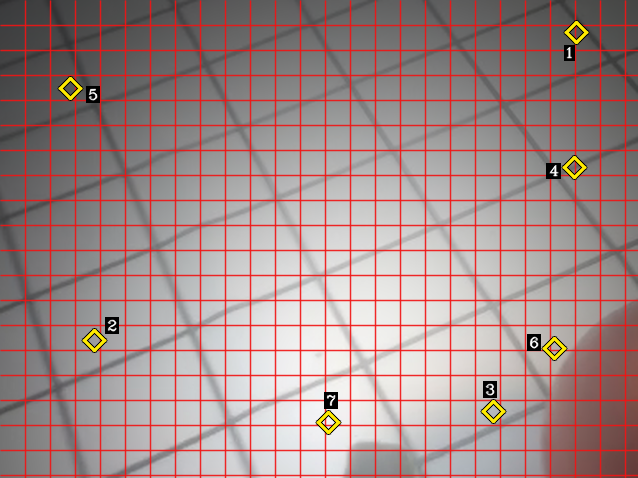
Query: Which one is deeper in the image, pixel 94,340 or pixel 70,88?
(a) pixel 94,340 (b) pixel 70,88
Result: b
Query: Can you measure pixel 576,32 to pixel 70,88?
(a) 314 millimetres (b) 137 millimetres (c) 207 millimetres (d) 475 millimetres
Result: c
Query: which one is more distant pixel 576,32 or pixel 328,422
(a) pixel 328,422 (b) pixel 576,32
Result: b
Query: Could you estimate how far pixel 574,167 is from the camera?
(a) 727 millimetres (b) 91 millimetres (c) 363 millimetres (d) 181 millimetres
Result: c
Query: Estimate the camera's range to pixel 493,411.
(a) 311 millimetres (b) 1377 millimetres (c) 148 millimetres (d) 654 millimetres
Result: a
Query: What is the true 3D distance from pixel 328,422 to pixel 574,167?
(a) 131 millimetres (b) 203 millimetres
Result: a
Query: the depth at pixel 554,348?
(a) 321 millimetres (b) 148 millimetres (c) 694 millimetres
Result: a
